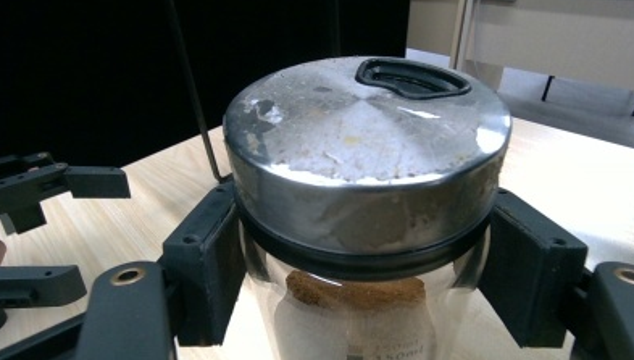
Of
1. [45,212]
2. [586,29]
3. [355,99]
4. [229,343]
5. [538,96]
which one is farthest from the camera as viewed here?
[538,96]

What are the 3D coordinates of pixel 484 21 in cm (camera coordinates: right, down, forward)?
(73.8, -69.6, 151.5)

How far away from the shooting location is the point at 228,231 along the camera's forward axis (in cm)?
6.9

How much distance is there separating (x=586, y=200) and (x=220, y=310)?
385 mm

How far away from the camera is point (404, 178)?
0.148ft

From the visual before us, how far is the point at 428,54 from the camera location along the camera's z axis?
1.957 meters

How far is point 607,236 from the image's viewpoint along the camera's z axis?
0.957 feet

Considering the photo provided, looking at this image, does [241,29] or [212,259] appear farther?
[241,29]

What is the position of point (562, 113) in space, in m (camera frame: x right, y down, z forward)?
(1.319, -0.356, 1.841)

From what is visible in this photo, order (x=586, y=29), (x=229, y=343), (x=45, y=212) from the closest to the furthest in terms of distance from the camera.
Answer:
(x=229, y=343), (x=45, y=212), (x=586, y=29)

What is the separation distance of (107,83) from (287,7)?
617 mm

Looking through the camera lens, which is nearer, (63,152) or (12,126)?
(12,126)

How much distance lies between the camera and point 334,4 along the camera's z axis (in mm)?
418

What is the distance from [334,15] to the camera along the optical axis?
425 millimetres

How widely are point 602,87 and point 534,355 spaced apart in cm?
253.1

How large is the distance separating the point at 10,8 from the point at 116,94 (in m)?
0.312

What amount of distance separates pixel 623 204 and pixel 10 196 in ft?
1.644

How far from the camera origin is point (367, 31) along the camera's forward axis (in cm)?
125.0

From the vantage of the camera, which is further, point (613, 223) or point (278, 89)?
point (613, 223)

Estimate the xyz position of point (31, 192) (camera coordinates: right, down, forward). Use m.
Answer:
(-0.195, 0.009, 0.242)

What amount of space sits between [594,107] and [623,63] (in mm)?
779

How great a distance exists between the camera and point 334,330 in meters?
0.061

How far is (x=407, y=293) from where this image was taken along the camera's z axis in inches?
2.20
